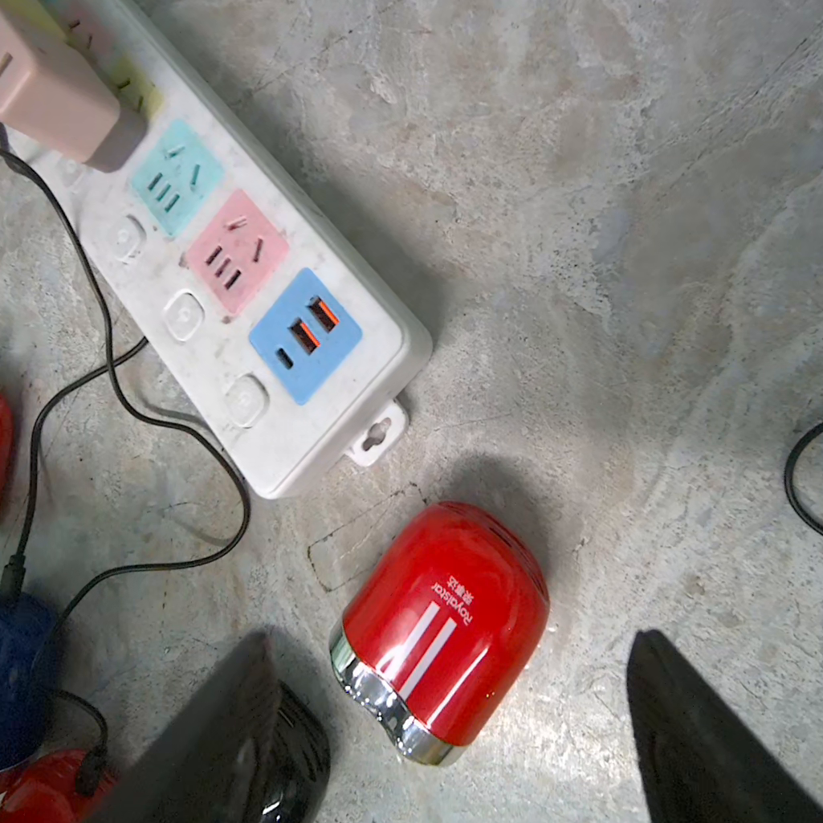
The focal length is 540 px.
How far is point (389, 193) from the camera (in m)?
0.220
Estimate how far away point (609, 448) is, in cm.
18.9
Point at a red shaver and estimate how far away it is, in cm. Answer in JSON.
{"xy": [442, 627], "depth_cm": 16.9}
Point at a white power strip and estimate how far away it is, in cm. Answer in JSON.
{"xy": [292, 346], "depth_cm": 19.1}
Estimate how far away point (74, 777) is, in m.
0.219
